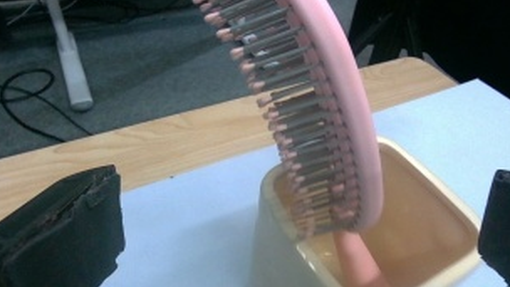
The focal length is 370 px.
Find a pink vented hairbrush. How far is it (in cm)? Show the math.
Location: (333, 155)
Endpoints: (275, 140), (365, 97)
Apparent span = √((365 - 275)² + (140 - 97)²) = 100 px
Physical span ≈ 2.9 cm
Distance from the camera = focal length · physical span / apparent span = 370 · 2.9 / 100 = 10.7 cm
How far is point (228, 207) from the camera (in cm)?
28.8
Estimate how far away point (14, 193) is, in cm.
29.6
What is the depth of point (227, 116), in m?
0.39
